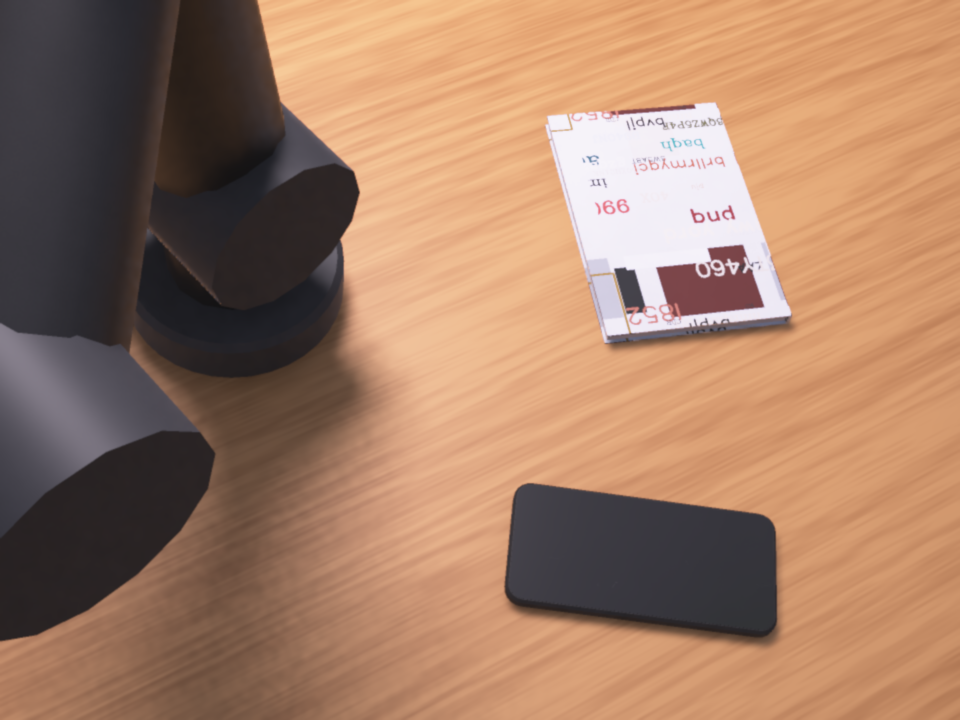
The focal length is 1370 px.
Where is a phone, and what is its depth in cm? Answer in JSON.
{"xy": [642, 560], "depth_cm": 75.9}
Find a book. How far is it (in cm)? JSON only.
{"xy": [664, 223], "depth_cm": 88.1}
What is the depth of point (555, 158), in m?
0.91
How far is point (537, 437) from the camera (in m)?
0.80
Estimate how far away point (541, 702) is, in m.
0.72
